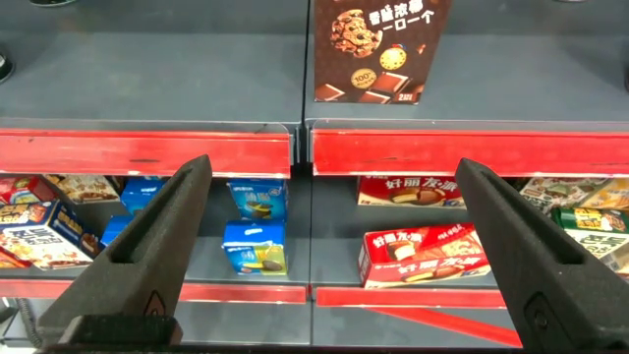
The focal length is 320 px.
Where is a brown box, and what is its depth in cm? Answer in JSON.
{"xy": [376, 34], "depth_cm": 23.2}
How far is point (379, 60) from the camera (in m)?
0.248
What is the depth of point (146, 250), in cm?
8.0
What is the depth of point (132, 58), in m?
0.330
